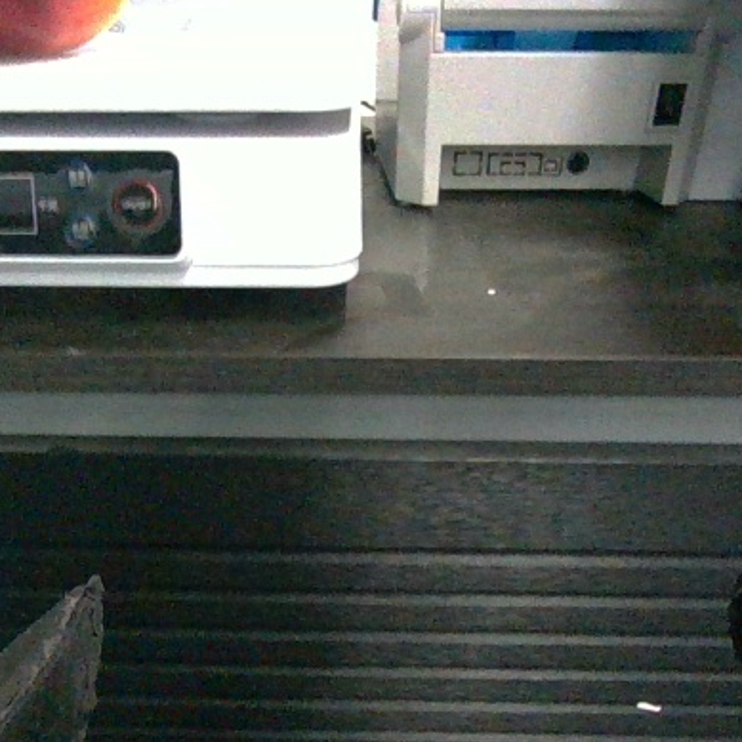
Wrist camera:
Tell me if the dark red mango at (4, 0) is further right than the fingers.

No.

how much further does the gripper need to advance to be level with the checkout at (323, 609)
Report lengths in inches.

Estimated 6.8 in.

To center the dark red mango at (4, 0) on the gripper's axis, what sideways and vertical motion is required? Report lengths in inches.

The gripper should go 5.6 in left and 2.6 in up.

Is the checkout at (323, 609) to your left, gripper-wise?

Yes.

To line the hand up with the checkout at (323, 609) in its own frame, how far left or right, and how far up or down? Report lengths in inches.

Aligning the claw with the checkout at (323, 609) in gripper coordinates takes 0.7 in left and 6.4 in down.

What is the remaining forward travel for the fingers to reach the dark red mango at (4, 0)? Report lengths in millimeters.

About 266 mm, forward only.

